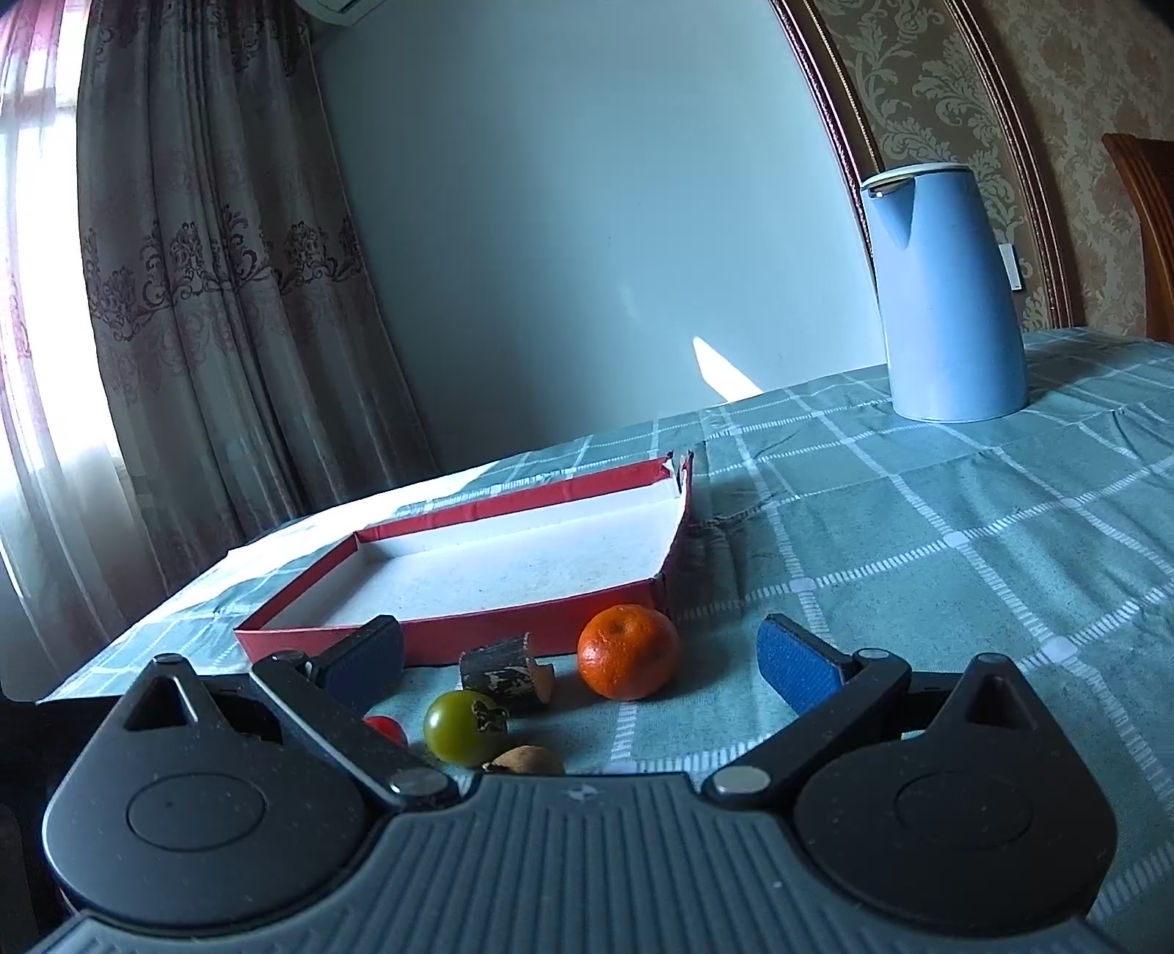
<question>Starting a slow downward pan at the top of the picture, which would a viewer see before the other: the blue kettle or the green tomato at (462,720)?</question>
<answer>the blue kettle</answer>
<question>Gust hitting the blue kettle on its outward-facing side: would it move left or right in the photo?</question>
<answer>left</answer>
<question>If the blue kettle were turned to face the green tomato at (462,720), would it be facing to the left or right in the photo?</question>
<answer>left</answer>
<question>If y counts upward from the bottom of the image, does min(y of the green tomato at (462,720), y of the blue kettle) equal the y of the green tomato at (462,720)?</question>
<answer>yes</answer>
